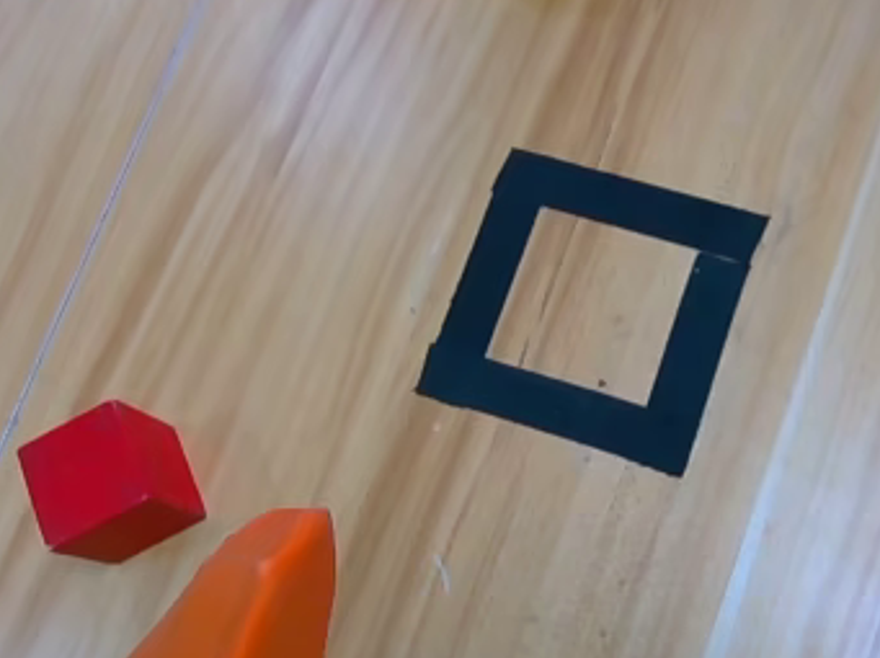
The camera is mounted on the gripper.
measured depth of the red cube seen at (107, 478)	13.5 inches
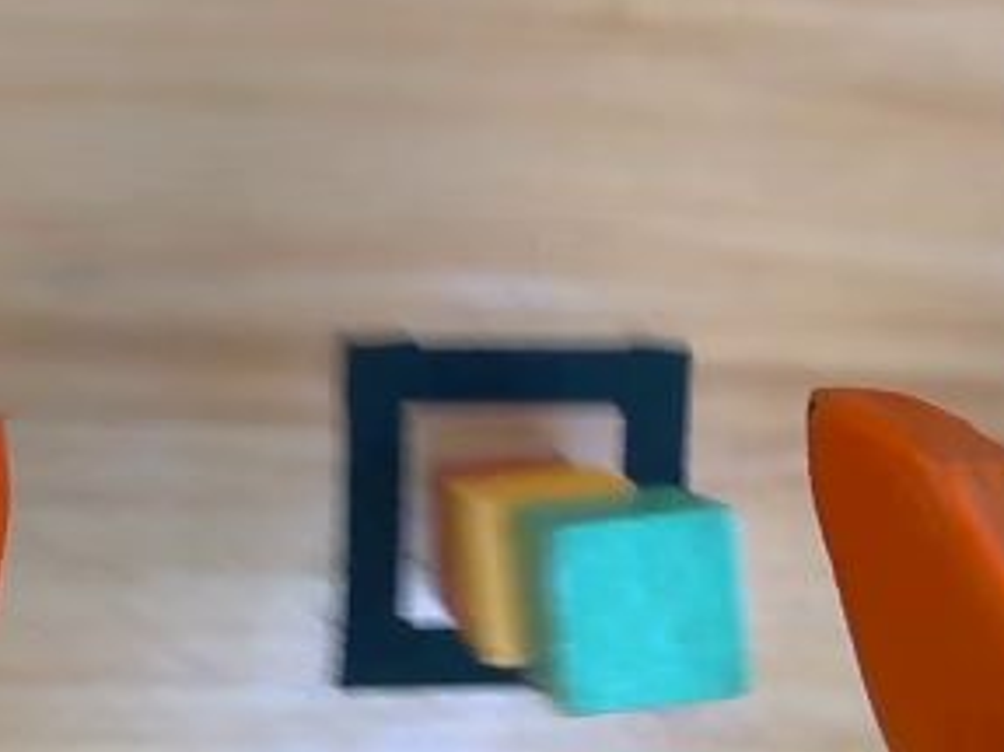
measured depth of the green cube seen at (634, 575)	11.8 inches
